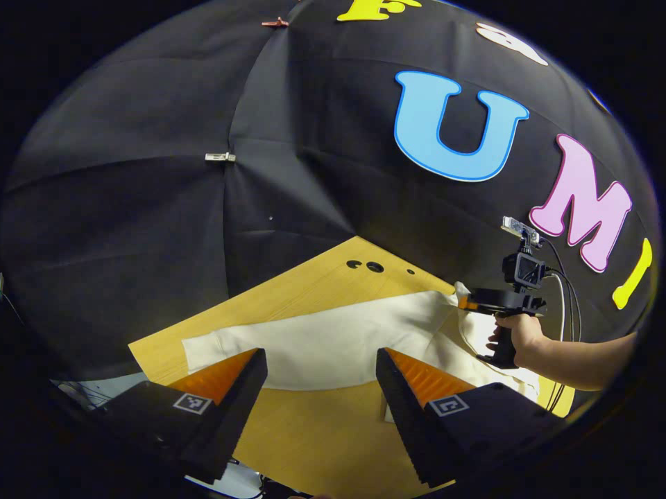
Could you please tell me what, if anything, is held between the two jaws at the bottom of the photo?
Nothing is held between the two jaws, which are open.

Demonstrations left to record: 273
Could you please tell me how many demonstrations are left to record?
There are 273 demonstrations left to record.

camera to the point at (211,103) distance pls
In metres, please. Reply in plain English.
I'd say 0.440 meters.

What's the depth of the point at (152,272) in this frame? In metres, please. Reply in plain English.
It's about 0.542 meters away.

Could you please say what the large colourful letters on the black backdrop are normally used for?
They are normally used to spell out words or names as a display.

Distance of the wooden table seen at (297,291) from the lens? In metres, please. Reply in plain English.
Roughly 0.475 meters from the viewpoint.

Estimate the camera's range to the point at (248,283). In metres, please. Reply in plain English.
Estimated at 0.786 meters.

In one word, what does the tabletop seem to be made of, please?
Wood

